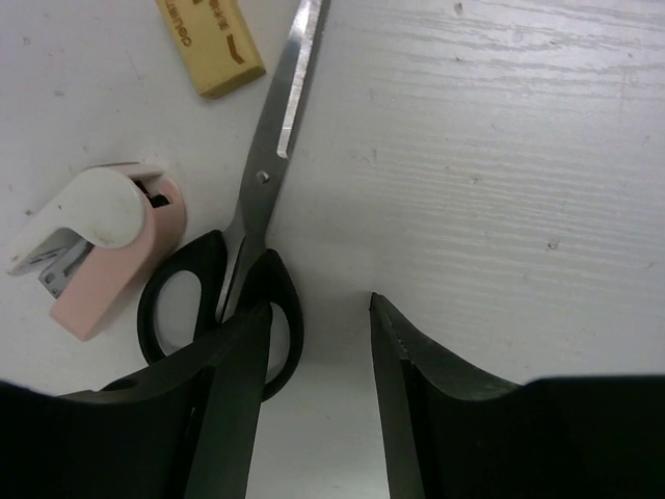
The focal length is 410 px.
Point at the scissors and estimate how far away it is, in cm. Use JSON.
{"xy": [257, 278], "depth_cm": 14.9}
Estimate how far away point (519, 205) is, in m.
0.14
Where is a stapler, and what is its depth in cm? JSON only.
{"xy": [105, 233], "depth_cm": 12.9}
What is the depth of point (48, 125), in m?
0.15
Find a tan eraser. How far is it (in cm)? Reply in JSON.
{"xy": [209, 30], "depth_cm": 12.4}
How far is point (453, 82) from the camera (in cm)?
12.9
